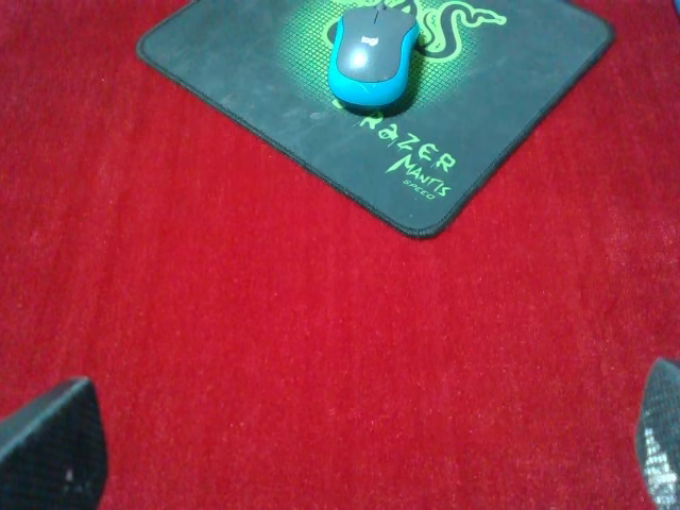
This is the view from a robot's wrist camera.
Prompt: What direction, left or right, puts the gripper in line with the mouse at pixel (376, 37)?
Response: Right

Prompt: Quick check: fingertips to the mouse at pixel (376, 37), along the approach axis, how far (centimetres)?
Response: 35.1 cm

